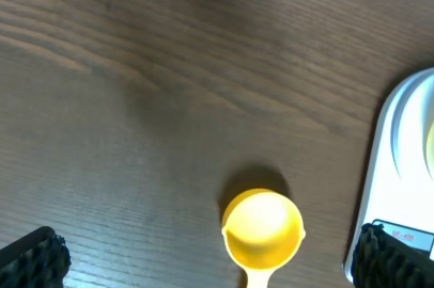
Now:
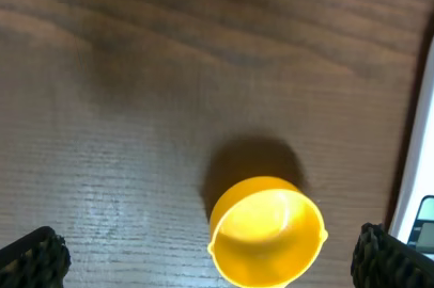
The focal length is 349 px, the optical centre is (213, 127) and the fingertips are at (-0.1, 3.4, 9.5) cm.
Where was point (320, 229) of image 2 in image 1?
[299, 229]
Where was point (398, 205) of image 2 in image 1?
[356, 228]
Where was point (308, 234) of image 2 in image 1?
[291, 233]
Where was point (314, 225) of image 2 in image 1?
[296, 225]
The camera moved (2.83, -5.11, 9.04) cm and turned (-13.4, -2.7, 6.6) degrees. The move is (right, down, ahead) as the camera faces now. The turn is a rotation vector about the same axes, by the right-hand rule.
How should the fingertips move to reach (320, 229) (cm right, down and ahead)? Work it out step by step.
Match in image 1: (299, 229)
Lens distortion: small
Corrected for the turn = (299, 229) rotated by (13.4, 2.7, -6.6) degrees = (320, 134)
Disparity in y = 134 − 229 = -95 px
Pixels from centre = 134 − 127 = 7 px
Depth = (focal length × move down − pixels from centre × move ahead) / disparity = (349 × (-5.11) − 7 × 9.04) / (-95) = (-1783.39 − 63.28) / (-95) = -1846.67 / (-95) = 19.4 cm
Right of the camera = (x − centre x) × depth / focal length = (320 − 213) × 19.4 / 349 = 5.9 cm
Down from the camera = (y − centre y) × depth / focal length = (229 − 127) × 19.4 / 349 = 5.7 cm
Offset = (right, down, depth) − fingertips = (5.9, 5.7, 19.4) − (-0.1, 3.4, 9.5) = (6.0, 2.3, 9.9) cm
Between the fingers? no
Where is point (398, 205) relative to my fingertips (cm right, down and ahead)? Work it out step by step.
Match in image 1: (356, 228)
Lens distortion: small
Corrected for the turn = (356, 228) rotated by (13.4, 2.7, -6.6) degrees = (376, 127)
Disparity in y = 127 − 205 = -78 px
Pixels from centre = 127 − 127 = 0 px
Depth = (focal length × move down − pixels from centre × move ahead) / disparity = (349 × (-5.11) − 0 × 9.04) / (-78) = (-1783.39 − 0) / (-78) = -1783.39 / (-78) = 22.9 cm
Right of the camera ≈ 12.3 cm
Down from the camera ≈ 5.2 cm
Offset = (right, down, depth) − fingertips = (12.3, 5.2, 22.9) − (-0.1, 3.4, 9.5) = (12.4, 1.8, 13.4) cm
Between the fingers? no
